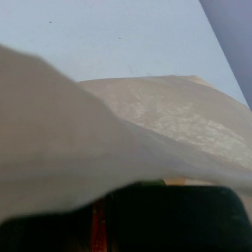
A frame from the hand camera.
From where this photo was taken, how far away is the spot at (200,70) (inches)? Its depth is about 16.6 in.
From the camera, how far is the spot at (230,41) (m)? Somewhere near 0.503 m.
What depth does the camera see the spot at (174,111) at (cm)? It's 29.0 cm away.
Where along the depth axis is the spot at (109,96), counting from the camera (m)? Estimated at 0.270 m.
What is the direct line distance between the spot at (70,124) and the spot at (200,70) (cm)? It's about 30.9 cm.
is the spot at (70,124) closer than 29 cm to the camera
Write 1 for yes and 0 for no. 1
